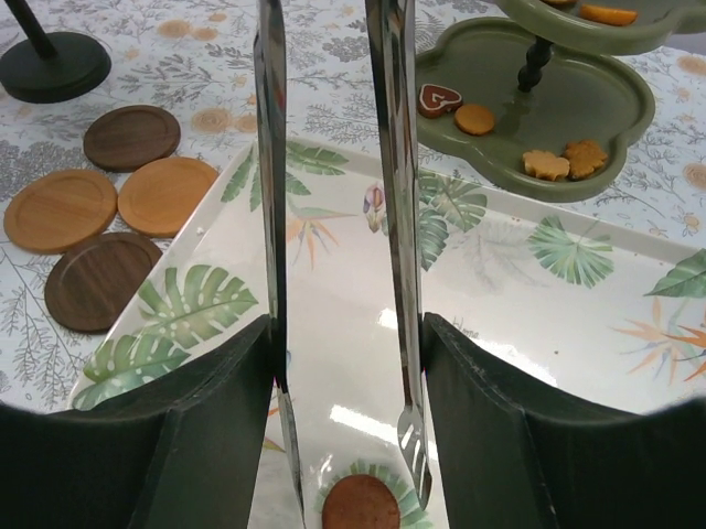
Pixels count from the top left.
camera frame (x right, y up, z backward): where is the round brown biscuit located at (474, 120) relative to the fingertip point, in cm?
(12.5, 17.1, -29.1)
